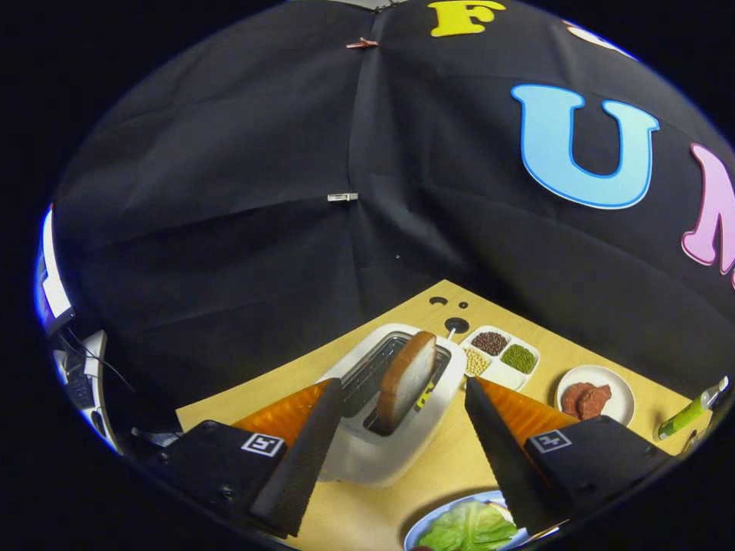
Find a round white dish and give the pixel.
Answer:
[619, 383]

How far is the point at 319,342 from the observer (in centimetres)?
92.6

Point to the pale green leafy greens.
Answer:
(469, 528)

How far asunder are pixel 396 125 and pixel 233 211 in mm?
571

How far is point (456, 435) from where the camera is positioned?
0.955 feet

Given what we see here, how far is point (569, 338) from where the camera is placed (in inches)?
18.23

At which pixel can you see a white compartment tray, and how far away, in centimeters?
(507, 375), 36.4 centimeters

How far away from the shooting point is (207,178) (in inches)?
20.46

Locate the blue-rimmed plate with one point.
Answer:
[419, 532]

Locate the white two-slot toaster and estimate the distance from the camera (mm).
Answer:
(385,444), 163 mm

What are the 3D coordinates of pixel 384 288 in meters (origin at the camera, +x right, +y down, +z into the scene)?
(0.062, 0.053, 0.917)

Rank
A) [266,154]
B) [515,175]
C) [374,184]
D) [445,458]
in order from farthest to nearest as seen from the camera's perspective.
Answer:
1. [374,184]
2. [266,154]
3. [515,175]
4. [445,458]

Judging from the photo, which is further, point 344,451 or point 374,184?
point 374,184

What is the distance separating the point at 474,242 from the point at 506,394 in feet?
1.944

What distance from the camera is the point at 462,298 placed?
62.4cm

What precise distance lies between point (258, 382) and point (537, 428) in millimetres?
470

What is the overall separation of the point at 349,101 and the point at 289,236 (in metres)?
0.573

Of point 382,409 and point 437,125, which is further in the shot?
point 437,125

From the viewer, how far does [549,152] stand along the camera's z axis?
36.6cm

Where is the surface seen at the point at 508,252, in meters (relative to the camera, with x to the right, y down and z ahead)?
(0.347, -0.069, 0.551)

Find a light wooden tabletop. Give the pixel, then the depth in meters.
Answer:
(560, 355), 0.397 meters

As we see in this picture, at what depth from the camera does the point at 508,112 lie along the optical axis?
389 mm

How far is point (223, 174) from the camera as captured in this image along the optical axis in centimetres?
54.6
